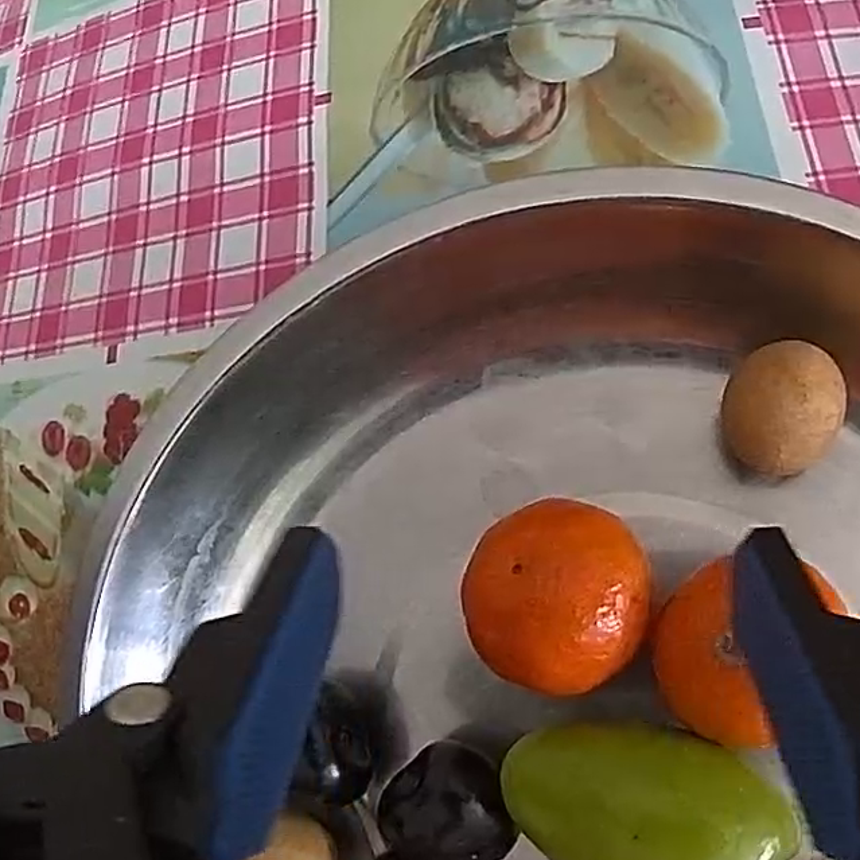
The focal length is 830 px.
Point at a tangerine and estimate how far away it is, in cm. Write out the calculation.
Position in the image: (559, 583)
Opposite edges: (469, 560), (645, 630)
Apparent size = sqrt((645 - 469)^2 + (630 - 560)^2) = 189 px
Actual size ≈ 3.5 cm
Distance from the camera = focal length * actual size / apparent size = 830 * 3.5 / 189 = 15.4 cm
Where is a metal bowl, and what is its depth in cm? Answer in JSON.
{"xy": [506, 346], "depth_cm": 18.0}
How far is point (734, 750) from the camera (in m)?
0.134
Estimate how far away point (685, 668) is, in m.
0.134
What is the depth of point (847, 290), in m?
0.155
